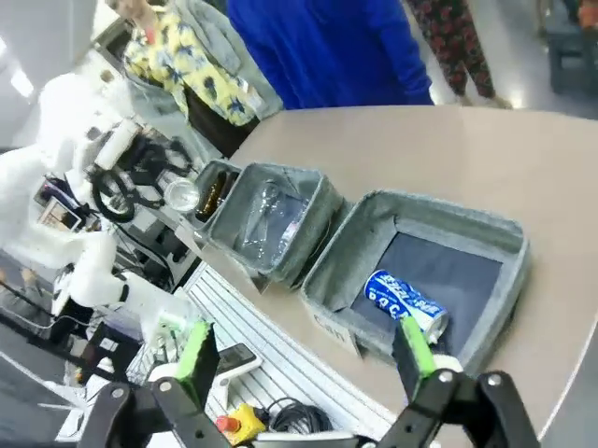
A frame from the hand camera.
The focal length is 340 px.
**Question:** How far away from the viewer does the spot at x=448, y=231 sit? Use inches.
**Answer:** 19.6 in

**Question:** Which is further into the scene, the spot at x=345, y=101 or the spot at x=138, y=63?
**Answer:** The spot at x=138, y=63

**Question:** Please compute the straight-line distance between the spot at x=134, y=15 and the spot at x=448, y=231. Use inches.
**Answer:** 53.9 in

**Question:** Along the viewing direction, how far away is the spot at x=134, y=15? Use inches.
**Answer:** 41.0 in

**Question:** Does the camera see the spot at x=344, y=357 from a shorter distance than the spot at x=441, y=146?
**Answer:** Yes

**Question:** Give the depth of the spot at x=386, y=168 relative to the camera. Use inches.
**Answer:** 27.0 in

